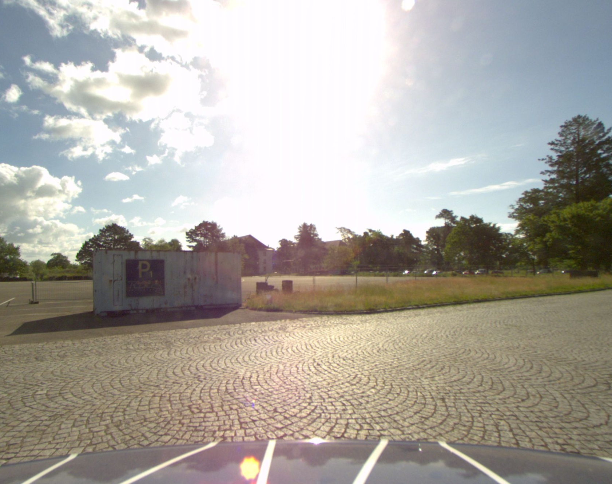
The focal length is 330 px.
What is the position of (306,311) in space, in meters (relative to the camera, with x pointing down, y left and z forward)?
(2.90, 0.05, 13.50)

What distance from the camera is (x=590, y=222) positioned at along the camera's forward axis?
5063 centimetres

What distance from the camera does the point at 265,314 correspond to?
44.1 ft

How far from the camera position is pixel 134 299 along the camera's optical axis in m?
12.3

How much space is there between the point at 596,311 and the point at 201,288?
16.5 metres

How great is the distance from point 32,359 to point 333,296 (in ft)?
49.1

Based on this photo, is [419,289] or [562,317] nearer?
[562,317]

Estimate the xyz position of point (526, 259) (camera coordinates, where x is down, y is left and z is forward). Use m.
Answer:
(3.25, -35.48, 58.26)

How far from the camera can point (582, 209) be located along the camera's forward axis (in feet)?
179

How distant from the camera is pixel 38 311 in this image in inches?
539

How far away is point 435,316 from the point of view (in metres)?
13.7

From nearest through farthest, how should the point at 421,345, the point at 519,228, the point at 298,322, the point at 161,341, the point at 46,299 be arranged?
the point at 421,345
the point at 161,341
the point at 298,322
the point at 46,299
the point at 519,228

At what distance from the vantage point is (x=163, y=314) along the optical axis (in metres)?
12.9

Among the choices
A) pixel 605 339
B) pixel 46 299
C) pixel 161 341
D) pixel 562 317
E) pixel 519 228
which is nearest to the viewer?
pixel 161 341

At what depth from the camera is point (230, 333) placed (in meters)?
9.36

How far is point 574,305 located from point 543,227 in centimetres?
4543

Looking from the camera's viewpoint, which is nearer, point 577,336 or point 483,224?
point 577,336

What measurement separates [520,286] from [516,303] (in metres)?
6.16

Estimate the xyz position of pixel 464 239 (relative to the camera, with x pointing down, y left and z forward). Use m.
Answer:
(-0.17, -29.29, 66.56)

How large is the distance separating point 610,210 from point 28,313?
63.3 meters

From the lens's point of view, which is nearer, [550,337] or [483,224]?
[550,337]

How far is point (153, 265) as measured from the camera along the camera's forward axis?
12.8 metres

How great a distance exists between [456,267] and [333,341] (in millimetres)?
67757
